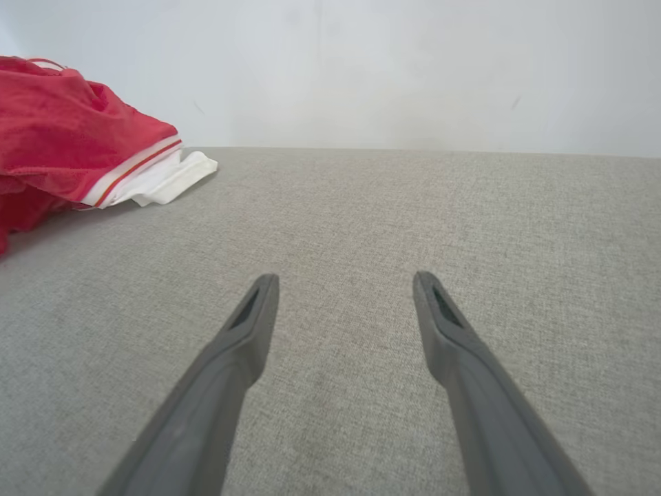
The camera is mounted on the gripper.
**Tell me how far into the scene the plain pale wall at (398, 69) sits, measured from the camera. A rough figure will do.**
487 mm

**Which has the larger distance to the camera, the point at (211, 353) or the point at (500, 72)?**
the point at (500, 72)

**What's the z-distance of the point at (607, 80) from the camera? A rough figure will do.**
372 mm

**How far away from the viewer does the point at (471, 344) sit? A rough figure will do.**
76 mm

**The point at (626, 95) and the point at (310, 106): which of them is farther from the lens?**
the point at (310, 106)

